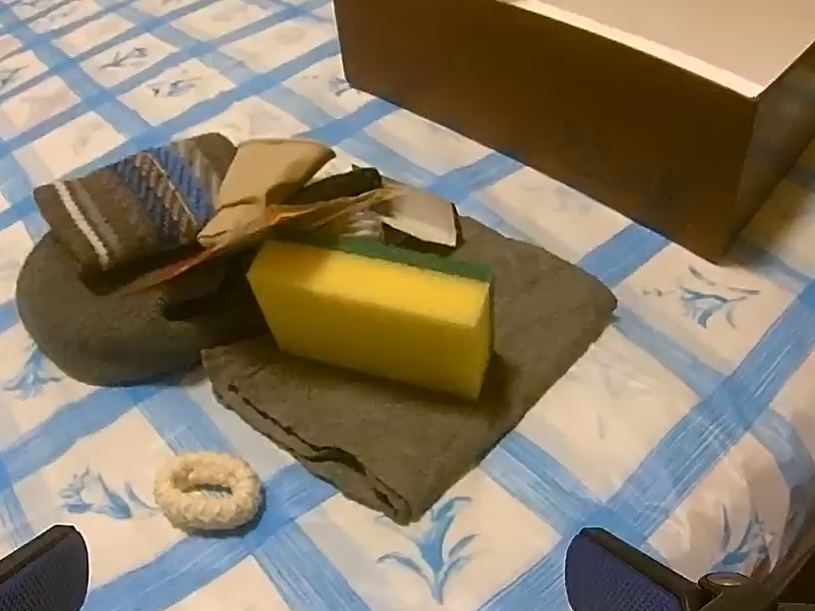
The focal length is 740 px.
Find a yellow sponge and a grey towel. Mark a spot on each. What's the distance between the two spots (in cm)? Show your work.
Yellow sponge: at (358, 305), depth: about 33.2 cm
Grey towel: at (390, 442), depth: about 34.5 cm
Offset in the image plane: about 6.6 cm
Depth offset = 34.5 - 33.2 = 1.3 cm
Straight-line distance = sqrt(offset in the image plane^2 + depth offset^2) = sqrt(6.6^2 + 1.3^2) = 6.7 cm
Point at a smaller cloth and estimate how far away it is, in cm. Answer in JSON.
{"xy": [140, 207], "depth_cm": 44.7}
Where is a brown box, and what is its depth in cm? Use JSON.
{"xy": [664, 74], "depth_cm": 35.4}
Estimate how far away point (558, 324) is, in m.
0.38
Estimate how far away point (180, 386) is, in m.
0.41
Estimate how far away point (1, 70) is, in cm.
75.7
